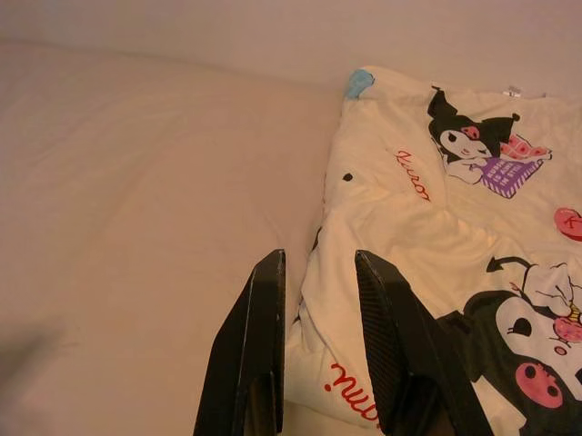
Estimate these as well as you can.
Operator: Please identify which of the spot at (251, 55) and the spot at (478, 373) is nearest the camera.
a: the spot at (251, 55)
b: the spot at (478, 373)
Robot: b: the spot at (478, 373)
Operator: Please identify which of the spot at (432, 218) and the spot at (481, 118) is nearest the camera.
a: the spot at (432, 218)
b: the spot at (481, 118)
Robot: a: the spot at (432, 218)
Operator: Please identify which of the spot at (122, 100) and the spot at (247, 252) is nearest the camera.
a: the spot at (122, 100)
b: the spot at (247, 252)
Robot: b: the spot at (247, 252)
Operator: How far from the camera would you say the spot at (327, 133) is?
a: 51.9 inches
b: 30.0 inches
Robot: b: 30.0 inches
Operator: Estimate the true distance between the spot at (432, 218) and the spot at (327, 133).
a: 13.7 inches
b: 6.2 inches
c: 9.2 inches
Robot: a: 13.7 inches
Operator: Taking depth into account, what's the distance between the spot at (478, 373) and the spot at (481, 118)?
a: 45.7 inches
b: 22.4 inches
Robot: b: 22.4 inches
